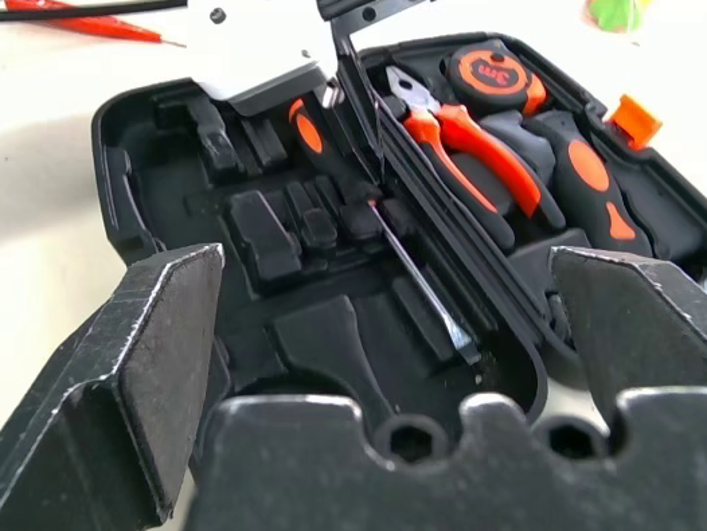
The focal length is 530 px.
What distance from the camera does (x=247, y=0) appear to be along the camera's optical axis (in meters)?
0.20

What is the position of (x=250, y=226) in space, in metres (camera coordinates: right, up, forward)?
(-0.046, 0.018, 0.241)

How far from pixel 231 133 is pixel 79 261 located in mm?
98

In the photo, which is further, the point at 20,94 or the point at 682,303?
the point at 20,94

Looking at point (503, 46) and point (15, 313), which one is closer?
point (15, 313)

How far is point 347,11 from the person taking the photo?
19.4 cm

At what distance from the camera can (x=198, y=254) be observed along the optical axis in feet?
0.29

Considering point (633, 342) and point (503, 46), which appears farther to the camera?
point (503, 46)

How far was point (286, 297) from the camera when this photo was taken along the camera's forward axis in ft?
0.74

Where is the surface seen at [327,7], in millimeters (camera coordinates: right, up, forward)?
(-10, 96, 194)

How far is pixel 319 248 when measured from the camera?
238 mm

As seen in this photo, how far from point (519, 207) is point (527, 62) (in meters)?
0.12

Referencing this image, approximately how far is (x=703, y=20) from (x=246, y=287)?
1.629 ft

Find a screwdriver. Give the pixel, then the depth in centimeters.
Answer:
[308,131], 27.4 centimeters

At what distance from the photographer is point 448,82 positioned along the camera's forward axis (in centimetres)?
32.0

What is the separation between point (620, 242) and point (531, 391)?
0.10 m

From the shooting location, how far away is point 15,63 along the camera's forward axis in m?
0.32

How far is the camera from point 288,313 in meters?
0.22
